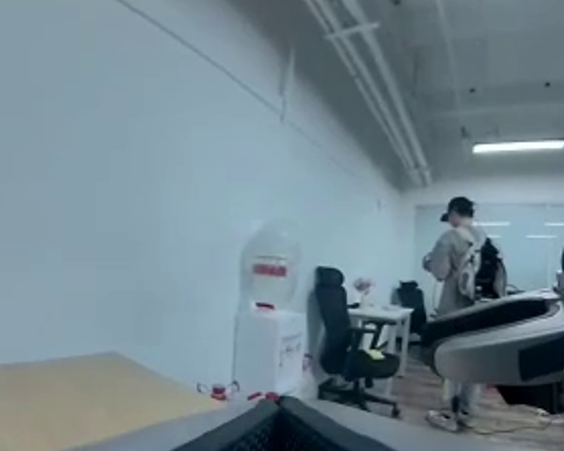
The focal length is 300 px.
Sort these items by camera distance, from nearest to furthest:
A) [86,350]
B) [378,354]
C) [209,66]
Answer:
[86,350]
[209,66]
[378,354]

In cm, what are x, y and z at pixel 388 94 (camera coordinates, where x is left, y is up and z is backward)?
(-104.6, 129.0, -285.0)

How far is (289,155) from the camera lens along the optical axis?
2.182m

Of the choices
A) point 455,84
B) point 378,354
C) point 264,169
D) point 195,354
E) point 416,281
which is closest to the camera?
point 195,354

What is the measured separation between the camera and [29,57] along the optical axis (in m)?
0.781

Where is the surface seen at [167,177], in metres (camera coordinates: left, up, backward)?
(0.502, 0.215, -1.294)

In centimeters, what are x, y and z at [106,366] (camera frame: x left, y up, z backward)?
(51.1, -40.8, -76.0)

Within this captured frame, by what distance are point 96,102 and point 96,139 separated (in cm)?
14.4

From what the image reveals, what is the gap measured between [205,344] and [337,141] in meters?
2.299

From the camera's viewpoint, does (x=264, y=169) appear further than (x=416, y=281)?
No

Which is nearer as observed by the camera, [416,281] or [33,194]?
[33,194]

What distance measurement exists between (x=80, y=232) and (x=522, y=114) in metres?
5.483

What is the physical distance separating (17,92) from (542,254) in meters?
5.756

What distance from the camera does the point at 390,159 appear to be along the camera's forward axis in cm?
472.8

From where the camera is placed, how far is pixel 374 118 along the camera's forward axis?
407.1cm

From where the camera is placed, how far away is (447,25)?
2.011 m

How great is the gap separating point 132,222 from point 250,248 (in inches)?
29.24

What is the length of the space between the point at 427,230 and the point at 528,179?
1.830 meters

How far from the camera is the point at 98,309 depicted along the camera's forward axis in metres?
0.987

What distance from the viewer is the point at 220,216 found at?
1575 millimetres

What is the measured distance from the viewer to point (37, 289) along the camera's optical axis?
0.807m

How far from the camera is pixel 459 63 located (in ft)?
11.301

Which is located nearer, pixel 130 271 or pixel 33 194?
pixel 33 194
